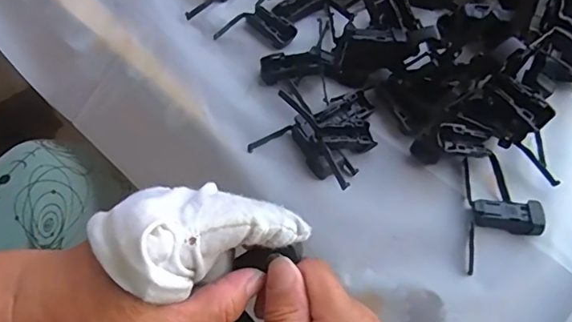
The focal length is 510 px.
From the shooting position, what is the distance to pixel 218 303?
0.23m

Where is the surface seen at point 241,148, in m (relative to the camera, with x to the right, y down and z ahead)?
(-0.032, -0.009, 0.363)

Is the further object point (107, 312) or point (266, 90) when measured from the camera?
point (266, 90)

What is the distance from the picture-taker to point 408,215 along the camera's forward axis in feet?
1.15

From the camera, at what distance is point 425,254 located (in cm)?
33.6

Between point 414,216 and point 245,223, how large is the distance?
16.3 centimetres

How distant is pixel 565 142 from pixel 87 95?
376mm

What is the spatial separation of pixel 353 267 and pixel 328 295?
9.7 centimetres

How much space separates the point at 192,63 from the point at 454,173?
0.22 metres

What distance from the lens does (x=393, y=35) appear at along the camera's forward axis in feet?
1.25

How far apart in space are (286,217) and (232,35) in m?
0.23

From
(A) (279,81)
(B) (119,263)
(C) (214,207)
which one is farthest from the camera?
(A) (279,81)

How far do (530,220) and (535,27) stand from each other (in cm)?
13.5

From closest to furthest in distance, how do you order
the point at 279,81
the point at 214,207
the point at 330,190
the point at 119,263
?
the point at 119,263, the point at 214,207, the point at 330,190, the point at 279,81

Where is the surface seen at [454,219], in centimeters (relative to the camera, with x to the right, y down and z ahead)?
(11.4, 3.9, 35.1)

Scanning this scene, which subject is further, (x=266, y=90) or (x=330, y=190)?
(x=266, y=90)

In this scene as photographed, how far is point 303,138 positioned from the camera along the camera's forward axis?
0.36 m

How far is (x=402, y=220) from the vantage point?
0.35 meters

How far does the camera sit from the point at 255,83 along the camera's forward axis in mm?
400

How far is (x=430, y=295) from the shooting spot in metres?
0.32

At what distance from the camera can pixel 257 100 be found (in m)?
0.39

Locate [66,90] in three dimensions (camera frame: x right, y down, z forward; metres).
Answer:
(-0.186, -0.059, 0.423)

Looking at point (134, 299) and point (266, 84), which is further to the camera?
point (266, 84)
